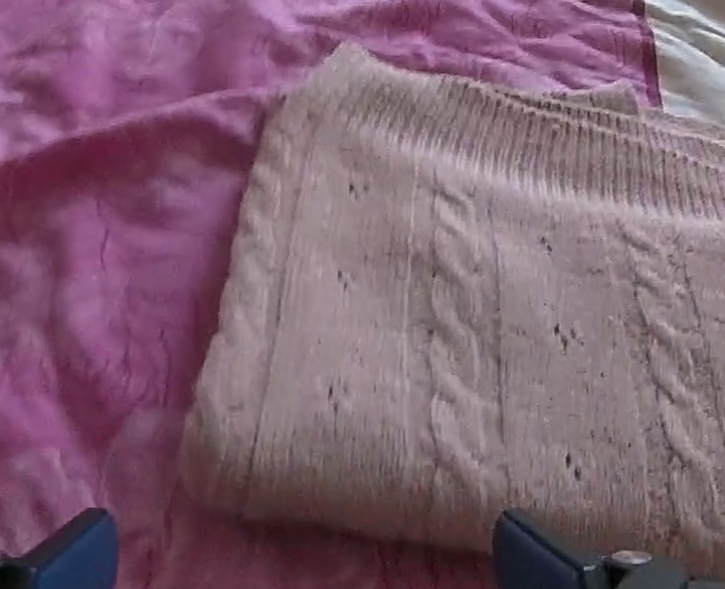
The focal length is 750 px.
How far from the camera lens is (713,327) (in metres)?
0.253

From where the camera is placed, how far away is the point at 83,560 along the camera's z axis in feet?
0.369

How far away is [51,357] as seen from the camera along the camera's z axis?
231 millimetres

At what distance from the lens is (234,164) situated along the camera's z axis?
30.0cm

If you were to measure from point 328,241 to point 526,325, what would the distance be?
7.3 centimetres

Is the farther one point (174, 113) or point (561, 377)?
point (174, 113)

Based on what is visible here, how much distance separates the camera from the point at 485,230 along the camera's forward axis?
0.896ft

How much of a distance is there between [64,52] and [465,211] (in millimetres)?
223

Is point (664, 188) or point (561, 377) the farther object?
point (664, 188)

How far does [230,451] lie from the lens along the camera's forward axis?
186mm

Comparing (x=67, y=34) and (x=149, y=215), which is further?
(x=67, y=34)

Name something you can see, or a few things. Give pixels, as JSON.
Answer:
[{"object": "pale pink cable-knit sweater", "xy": [648, 334]}]

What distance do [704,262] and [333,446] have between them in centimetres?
17.3

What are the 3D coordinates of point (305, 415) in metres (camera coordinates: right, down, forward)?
(-0.015, 0.032, 0.199)

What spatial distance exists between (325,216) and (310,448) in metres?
0.099

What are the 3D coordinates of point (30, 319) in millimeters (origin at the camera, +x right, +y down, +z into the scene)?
(-116, 8, 243)

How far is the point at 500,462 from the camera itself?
0.204 m

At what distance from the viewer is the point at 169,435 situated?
21.1 centimetres
